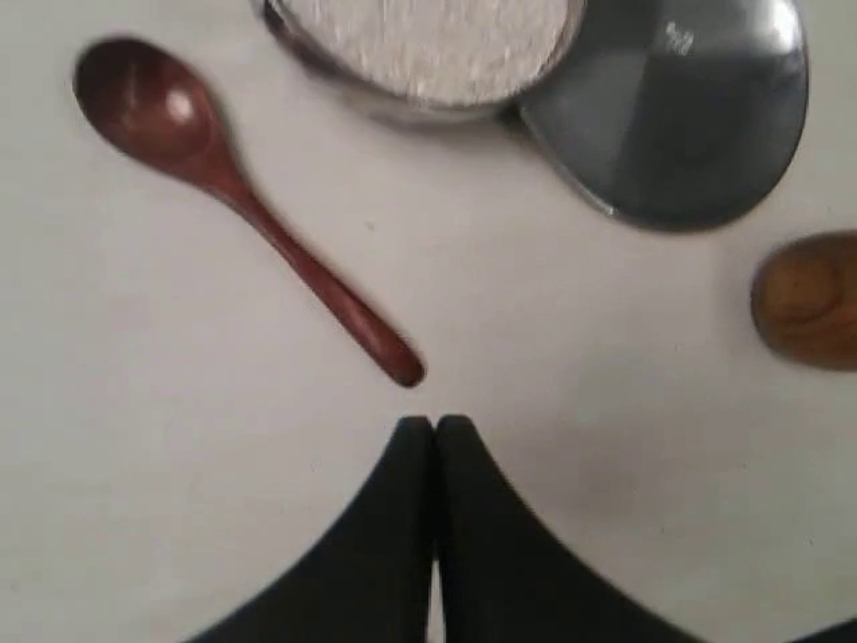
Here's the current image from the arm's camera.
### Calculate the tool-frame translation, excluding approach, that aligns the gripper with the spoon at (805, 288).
7.4 inches to the right, 1.7 inches down

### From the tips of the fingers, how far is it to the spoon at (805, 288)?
11.2 inches

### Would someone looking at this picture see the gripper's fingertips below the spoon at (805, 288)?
yes

